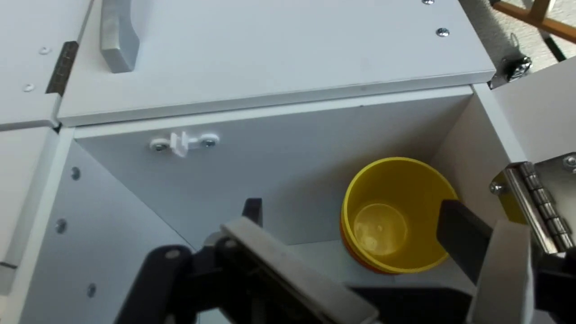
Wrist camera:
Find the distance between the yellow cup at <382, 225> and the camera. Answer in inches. 11 in
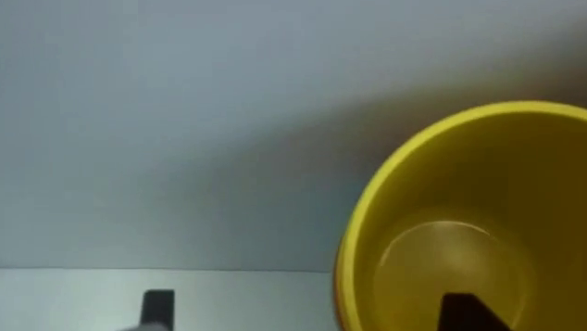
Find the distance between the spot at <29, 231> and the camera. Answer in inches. 12 in
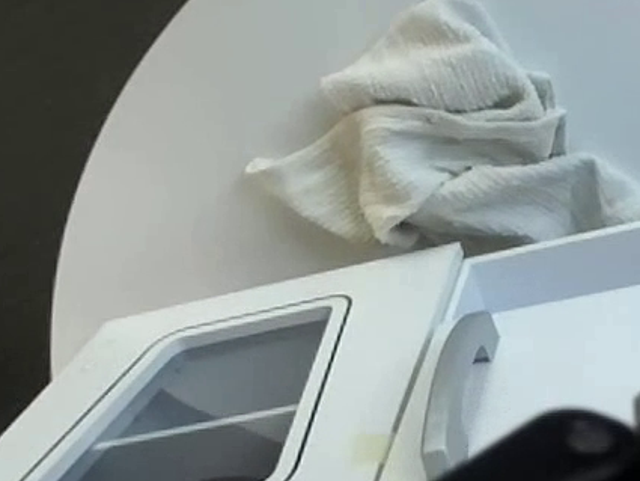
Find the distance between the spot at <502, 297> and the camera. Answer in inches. 27 in
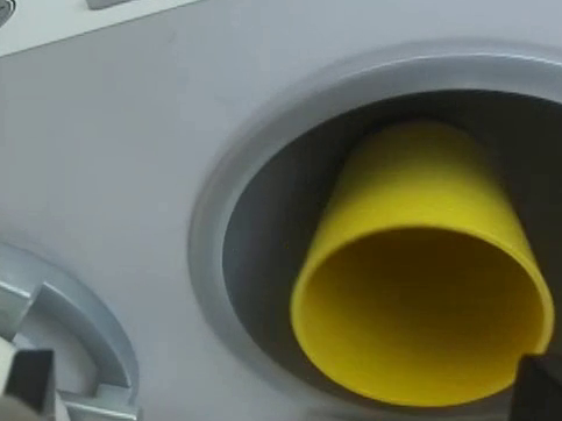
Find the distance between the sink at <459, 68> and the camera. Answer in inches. 9 in
